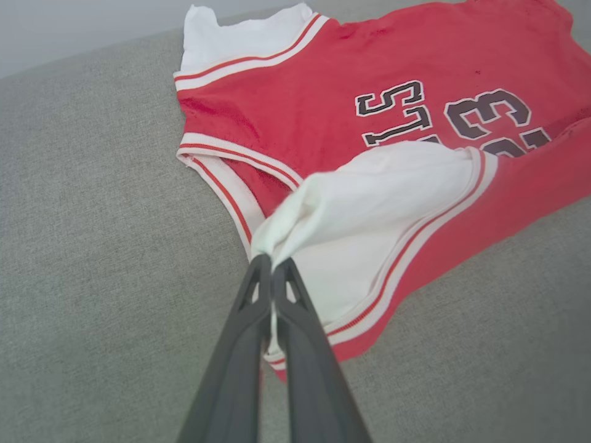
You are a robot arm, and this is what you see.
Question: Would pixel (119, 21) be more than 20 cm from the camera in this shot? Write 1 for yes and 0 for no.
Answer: 1

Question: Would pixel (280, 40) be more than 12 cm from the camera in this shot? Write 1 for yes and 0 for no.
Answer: 1

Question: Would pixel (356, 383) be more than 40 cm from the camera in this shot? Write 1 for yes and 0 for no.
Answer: 0

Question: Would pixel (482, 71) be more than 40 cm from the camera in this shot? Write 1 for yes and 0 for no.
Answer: 0

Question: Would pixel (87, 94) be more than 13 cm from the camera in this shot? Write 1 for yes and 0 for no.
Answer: 1

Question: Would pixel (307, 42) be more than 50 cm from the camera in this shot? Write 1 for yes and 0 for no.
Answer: 0

